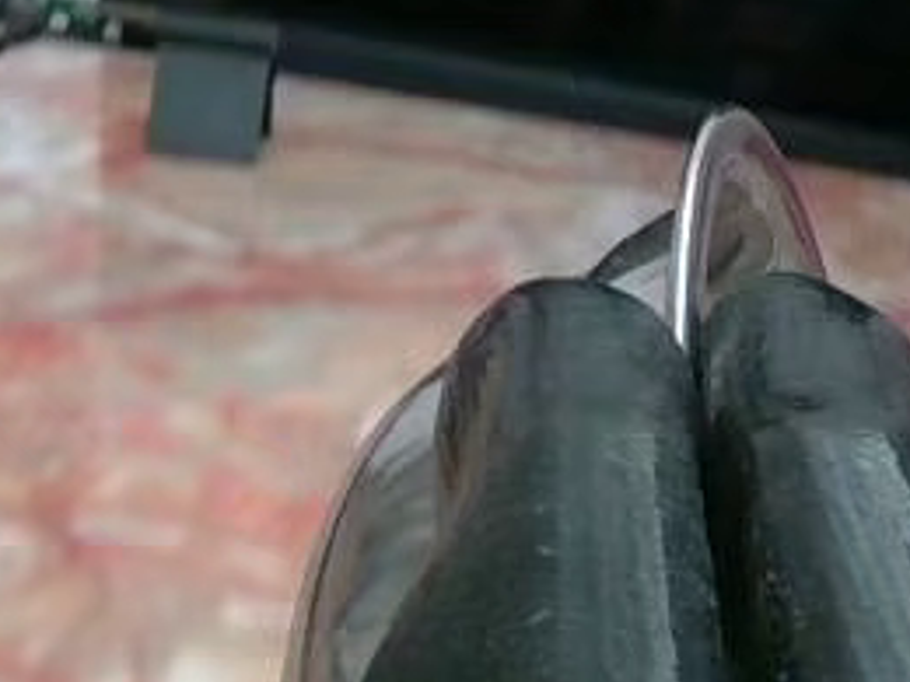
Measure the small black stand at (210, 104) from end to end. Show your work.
Real span ≈ 7.7 cm
Opposite edges: (206, 159), (218, 27)
Apparent span = √((218 - 206)² + (159 - 27)²) = 133 px
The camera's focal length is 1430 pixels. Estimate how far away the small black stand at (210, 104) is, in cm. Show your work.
Distance = focal length × real span / apparent span = 1430 × 7.7 / 133 = 82.8 cm
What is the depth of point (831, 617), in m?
0.064
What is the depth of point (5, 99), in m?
0.881
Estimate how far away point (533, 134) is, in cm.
101.2
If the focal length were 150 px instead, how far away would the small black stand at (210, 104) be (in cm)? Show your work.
Distance = focal length × real span / apparent span = 150 × 7.7 / 133 = 8.7 cm
